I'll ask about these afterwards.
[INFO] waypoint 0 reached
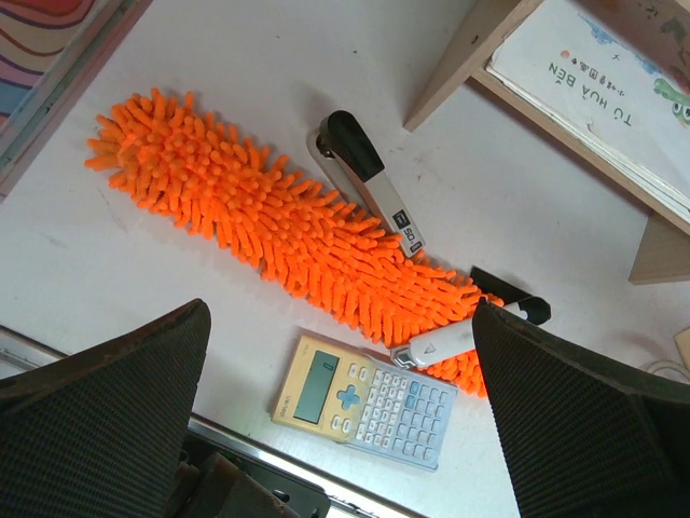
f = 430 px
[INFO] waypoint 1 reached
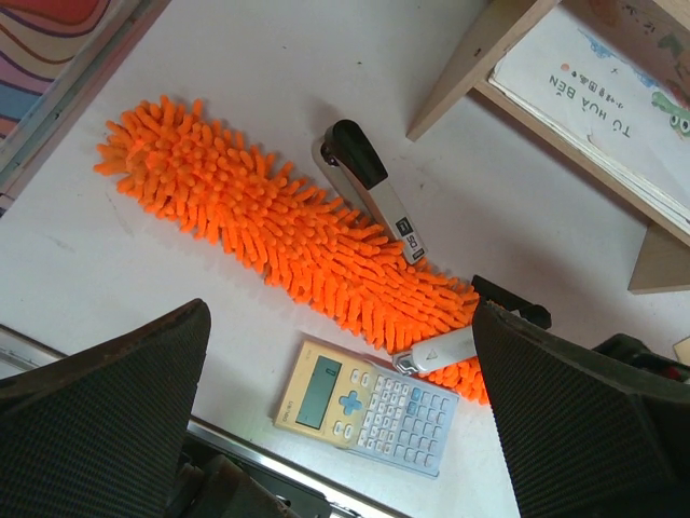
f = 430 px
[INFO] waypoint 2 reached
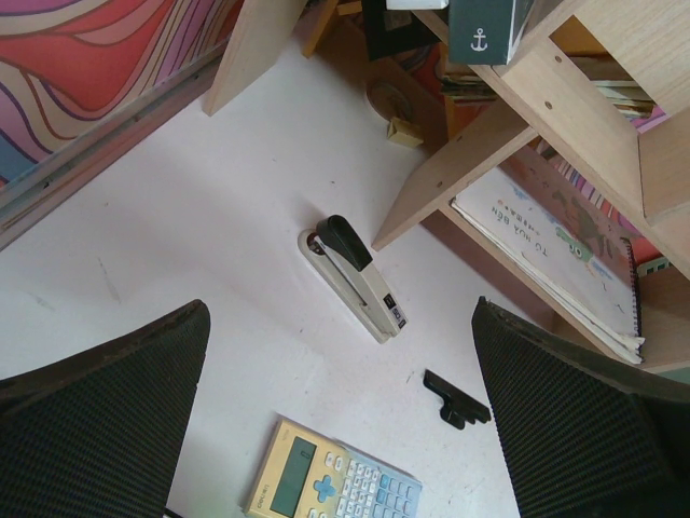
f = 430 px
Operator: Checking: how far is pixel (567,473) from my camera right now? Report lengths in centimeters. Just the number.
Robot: 8.6
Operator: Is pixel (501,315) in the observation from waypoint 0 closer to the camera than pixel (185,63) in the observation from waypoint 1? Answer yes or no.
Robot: yes
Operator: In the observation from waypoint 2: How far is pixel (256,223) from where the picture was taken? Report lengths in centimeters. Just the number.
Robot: 45.5
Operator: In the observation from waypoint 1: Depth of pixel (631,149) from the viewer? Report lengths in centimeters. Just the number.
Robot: 34.5
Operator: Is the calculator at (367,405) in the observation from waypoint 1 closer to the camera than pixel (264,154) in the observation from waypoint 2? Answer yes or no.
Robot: yes
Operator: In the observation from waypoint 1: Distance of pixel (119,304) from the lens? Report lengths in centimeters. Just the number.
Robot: 35.0
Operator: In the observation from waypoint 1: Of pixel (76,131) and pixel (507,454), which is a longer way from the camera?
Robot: pixel (76,131)
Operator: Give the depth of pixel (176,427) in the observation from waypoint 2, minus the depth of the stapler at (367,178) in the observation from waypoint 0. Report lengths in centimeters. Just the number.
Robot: -24.5
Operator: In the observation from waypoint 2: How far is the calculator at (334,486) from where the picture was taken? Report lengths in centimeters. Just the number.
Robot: 37.1
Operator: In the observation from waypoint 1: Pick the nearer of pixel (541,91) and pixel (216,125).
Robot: pixel (541,91)
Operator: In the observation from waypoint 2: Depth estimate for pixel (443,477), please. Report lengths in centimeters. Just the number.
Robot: 44.8
